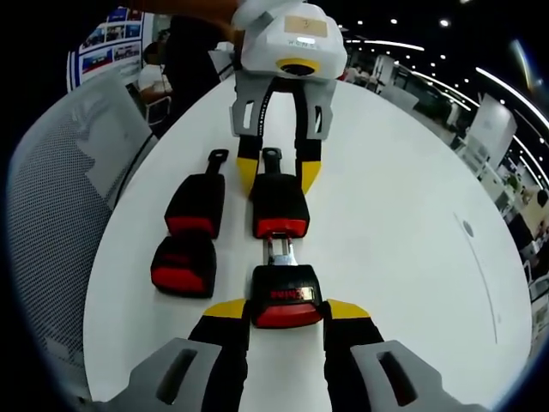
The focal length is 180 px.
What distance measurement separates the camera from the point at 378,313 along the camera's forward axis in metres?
0.136

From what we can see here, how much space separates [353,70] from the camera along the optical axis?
319.0 cm

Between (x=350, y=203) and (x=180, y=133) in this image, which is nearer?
(x=350, y=203)

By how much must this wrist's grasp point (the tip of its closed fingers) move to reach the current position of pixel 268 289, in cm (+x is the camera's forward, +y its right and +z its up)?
(-1.1, -1.2, 0.9)

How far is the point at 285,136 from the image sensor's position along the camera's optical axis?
320 mm

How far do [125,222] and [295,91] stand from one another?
0.245 meters

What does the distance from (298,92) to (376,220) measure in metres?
0.178

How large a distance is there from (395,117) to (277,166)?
30.18 inches

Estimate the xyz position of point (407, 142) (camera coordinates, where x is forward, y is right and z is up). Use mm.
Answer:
(446, 406, 217)

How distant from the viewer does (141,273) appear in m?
0.131

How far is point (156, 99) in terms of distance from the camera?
1033 mm

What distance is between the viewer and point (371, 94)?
917 millimetres

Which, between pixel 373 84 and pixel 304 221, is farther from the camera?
pixel 373 84

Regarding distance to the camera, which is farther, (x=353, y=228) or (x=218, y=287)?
(x=353, y=228)

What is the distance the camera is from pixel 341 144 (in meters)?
0.330

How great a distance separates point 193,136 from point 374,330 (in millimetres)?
369

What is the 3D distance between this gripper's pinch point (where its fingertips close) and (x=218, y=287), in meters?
0.059

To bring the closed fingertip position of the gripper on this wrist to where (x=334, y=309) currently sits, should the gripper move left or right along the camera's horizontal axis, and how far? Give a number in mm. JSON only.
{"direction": "right", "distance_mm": 26}

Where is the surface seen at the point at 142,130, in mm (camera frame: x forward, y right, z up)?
(252, -266, 155)

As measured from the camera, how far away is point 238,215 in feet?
0.630

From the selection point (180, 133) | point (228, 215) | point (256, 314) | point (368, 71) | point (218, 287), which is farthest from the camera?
point (368, 71)

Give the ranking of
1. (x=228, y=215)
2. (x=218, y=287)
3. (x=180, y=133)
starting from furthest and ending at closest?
(x=180, y=133), (x=228, y=215), (x=218, y=287)

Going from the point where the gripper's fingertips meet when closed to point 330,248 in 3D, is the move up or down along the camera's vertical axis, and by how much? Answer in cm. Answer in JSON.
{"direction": "up", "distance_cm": 2.4}

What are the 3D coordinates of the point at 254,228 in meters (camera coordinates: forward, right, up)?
(0.170, -0.024, -0.017)

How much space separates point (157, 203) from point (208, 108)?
13.34 inches

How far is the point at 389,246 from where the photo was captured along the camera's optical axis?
0.188m

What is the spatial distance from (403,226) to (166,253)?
0.278m
